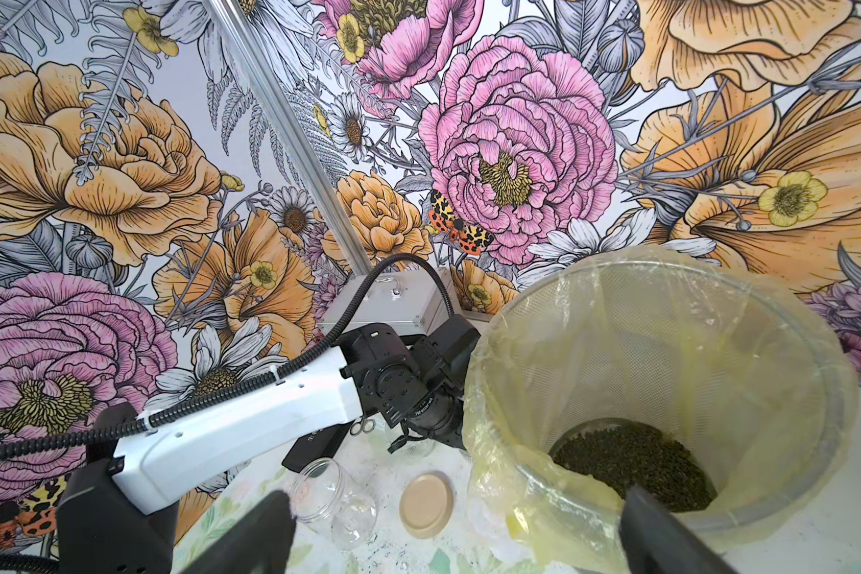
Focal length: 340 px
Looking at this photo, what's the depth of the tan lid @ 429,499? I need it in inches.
20.8
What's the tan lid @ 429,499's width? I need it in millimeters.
83
